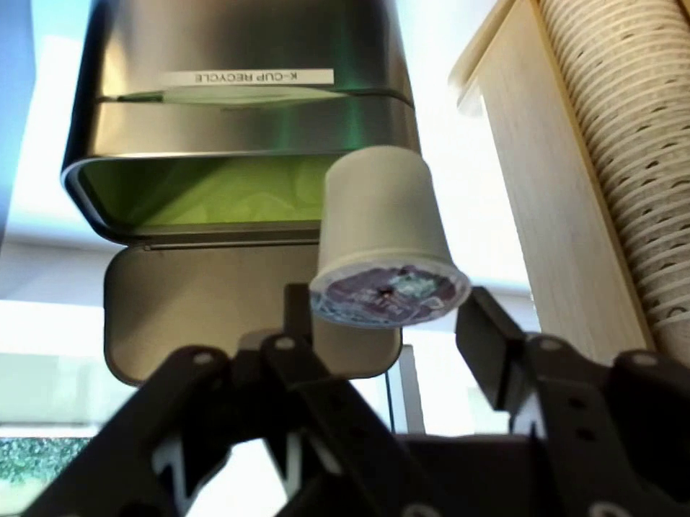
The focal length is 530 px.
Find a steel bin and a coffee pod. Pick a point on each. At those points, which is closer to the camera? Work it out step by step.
Steel bin: pixel (247, 43), depth ≈ 36.4 cm
Coffee pod: pixel (381, 209), depth ≈ 16.2 cm
Depths: 16.2 < 36.4
Answer: coffee pod
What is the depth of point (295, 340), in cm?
12.6
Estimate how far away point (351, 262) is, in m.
0.151
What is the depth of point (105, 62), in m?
0.361
